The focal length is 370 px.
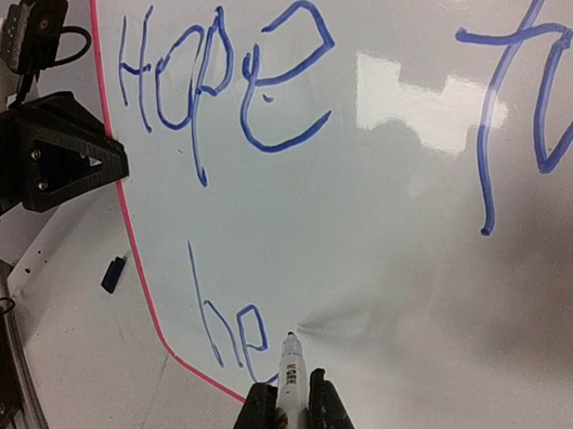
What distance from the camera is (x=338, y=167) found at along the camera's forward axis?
12.3 cm

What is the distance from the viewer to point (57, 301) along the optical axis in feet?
1.368

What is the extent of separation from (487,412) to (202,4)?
0.663 ft

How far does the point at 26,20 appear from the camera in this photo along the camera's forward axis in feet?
0.514

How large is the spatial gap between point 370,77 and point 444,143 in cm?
2.9

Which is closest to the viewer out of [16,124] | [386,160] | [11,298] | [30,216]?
[386,160]

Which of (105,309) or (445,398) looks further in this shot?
(105,309)

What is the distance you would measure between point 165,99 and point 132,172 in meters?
0.057

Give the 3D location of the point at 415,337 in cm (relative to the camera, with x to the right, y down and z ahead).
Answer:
(4.9, 4.7, 13.3)

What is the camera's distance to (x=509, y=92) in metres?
0.084

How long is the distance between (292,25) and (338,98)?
29 millimetres

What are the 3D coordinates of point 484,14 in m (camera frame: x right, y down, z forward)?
(0.052, -0.053, 0.079)

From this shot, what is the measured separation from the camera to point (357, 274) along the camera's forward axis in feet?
0.449

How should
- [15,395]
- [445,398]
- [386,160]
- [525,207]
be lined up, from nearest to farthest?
1. [525,207]
2. [386,160]
3. [445,398]
4. [15,395]

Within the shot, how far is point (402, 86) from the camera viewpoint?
0.330 feet

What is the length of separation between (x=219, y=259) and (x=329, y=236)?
67 mm

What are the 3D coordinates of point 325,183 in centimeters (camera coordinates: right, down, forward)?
(1.4, -1.1, 12.9)

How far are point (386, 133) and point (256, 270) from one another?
8.9 centimetres

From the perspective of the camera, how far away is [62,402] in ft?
1.095

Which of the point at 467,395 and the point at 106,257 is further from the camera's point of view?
the point at 106,257

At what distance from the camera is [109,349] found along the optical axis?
0.343m

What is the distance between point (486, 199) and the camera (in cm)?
9.9

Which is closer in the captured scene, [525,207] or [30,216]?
[525,207]
